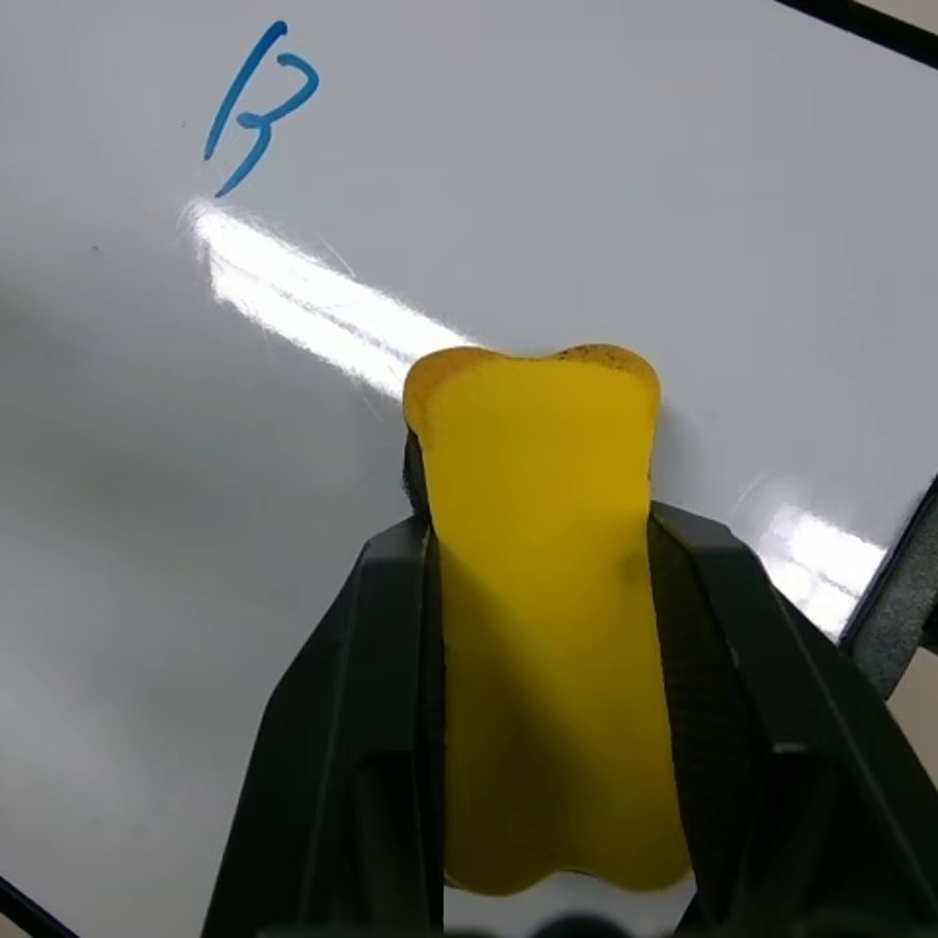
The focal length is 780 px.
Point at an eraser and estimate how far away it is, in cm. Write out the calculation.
Location: (542, 626)
Opposite edges: (530, 356), (562, 872)
Span in pixels = √((562 − 530)² + (872 − 356)²) = 517 px
Physical span ≈ 6.4 cm
Distance = focal length × physical span / span in pixels = 780 × 6.4 / 517 = 9.7 cm
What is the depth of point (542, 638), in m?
0.092
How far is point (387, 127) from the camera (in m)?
0.131
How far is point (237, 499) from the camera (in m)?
0.127
